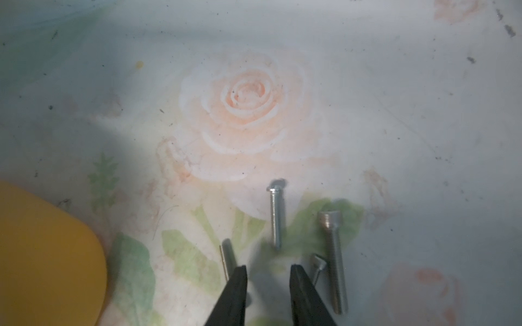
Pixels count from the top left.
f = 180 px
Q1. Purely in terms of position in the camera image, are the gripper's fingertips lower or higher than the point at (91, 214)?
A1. lower

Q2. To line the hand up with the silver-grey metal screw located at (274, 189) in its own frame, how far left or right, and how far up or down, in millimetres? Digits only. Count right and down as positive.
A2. 6, -29

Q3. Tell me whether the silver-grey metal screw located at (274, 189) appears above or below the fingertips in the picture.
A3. above

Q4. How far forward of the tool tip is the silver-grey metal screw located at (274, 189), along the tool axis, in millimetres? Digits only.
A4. 30

